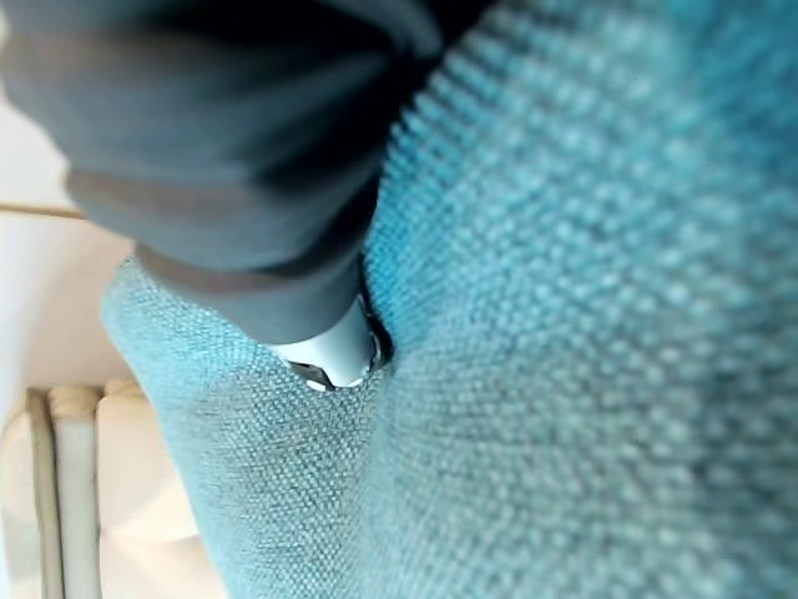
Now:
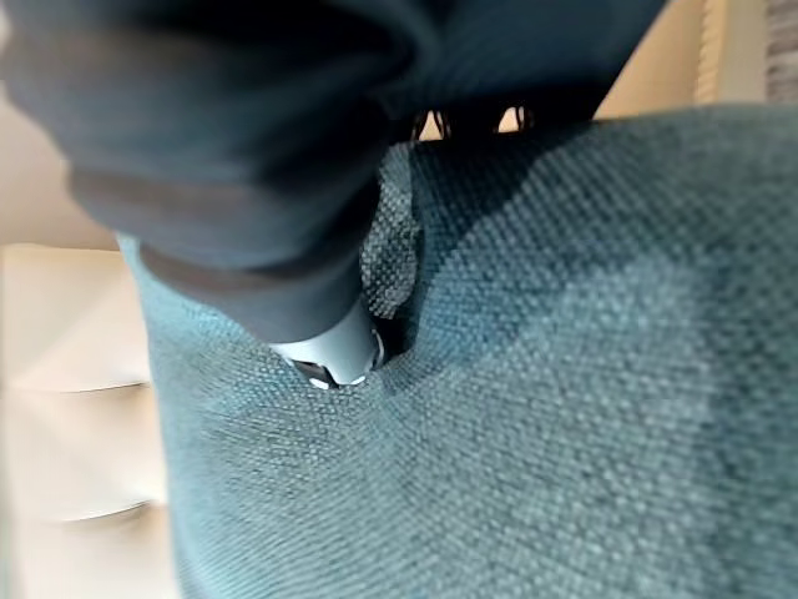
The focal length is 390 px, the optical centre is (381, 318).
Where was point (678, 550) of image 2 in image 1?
out of view
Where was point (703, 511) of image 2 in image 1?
out of view
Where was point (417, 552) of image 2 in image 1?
out of view
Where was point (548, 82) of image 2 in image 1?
out of view
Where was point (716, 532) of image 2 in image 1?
out of view
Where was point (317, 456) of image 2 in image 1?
out of view
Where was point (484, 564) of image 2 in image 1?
out of view
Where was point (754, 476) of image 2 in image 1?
out of view
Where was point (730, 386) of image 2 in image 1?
out of view
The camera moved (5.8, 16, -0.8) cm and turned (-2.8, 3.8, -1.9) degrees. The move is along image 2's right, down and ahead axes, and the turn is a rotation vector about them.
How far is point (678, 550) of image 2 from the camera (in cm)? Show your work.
Match in image 1: out of view, so can't triangulate
Depth ≈ 7.0 cm
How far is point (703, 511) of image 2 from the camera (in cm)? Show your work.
Match in image 1: out of view, so can't triangulate
Depth ≈ 6.9 cm
